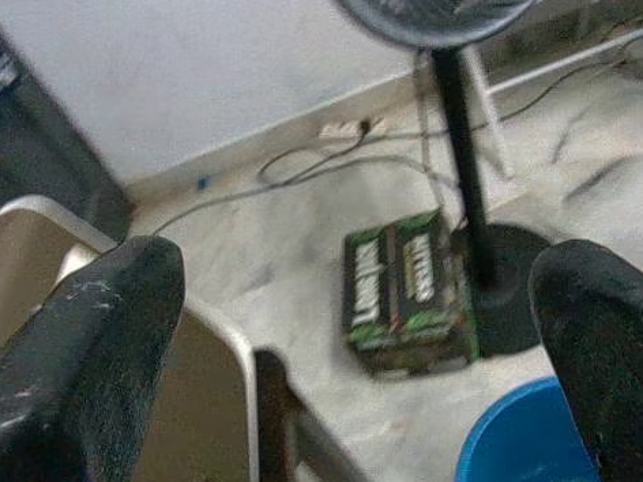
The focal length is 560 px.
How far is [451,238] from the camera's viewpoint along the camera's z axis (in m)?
0.909

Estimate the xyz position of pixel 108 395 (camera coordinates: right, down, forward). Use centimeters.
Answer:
(-2.6, 1.9, 6.9)

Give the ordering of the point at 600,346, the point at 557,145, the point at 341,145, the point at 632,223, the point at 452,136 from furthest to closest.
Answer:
the point at 341,145, the point at 557,145, the point at 632,223, the point at 452,136, the point at 600,346

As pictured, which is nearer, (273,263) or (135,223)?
(273,263)

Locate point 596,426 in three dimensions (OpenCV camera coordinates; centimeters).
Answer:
(4.0, 2.7, 8.1)

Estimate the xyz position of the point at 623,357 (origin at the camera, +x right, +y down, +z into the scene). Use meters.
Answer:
(0.040, 0.015, 0.073)

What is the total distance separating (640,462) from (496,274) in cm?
90.8

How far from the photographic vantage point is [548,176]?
1087 millimetres

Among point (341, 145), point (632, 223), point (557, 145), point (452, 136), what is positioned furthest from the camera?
point (341, 145)

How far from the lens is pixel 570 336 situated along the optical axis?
0.087 metres

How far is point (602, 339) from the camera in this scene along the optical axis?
0.078 meters

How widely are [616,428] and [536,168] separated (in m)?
1.123

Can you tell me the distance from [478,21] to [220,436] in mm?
434

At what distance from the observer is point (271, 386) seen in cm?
49.5

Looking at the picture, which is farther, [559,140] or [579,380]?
[559,140]

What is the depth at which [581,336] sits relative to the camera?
84 millimetres

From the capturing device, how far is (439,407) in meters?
0.876

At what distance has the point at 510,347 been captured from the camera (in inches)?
34.78

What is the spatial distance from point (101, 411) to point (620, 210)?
3.538 feet

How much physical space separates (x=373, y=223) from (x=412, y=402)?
0.398 metres

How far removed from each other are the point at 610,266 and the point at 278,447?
1.353 feet

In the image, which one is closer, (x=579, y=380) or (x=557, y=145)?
(x=579, y=380)

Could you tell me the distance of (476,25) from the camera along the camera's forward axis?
0.526 meters
